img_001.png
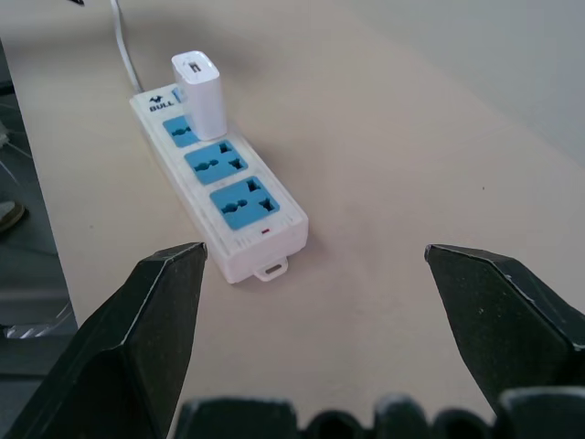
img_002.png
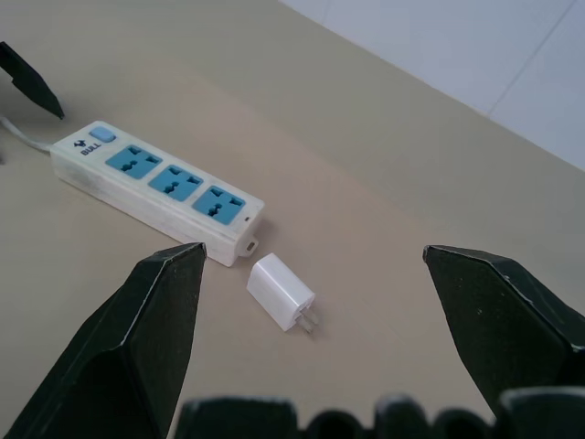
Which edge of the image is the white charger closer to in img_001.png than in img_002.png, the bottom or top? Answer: top
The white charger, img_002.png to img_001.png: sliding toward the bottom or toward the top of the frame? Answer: toward the top
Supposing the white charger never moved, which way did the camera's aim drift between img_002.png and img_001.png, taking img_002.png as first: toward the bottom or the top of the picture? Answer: the bottom
